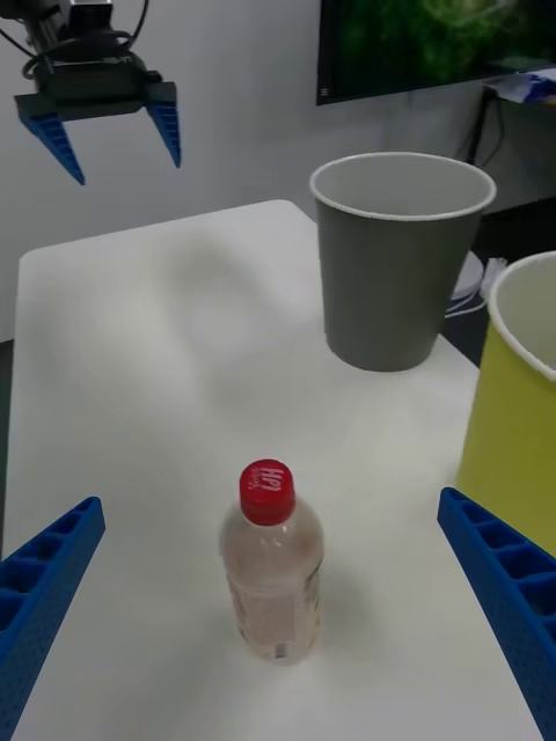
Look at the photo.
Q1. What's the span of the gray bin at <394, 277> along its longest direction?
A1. 28.3 cm.

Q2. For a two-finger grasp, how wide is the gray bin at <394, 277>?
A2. 17.2 cm.

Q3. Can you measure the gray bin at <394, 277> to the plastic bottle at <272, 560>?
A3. 35.4 cm.

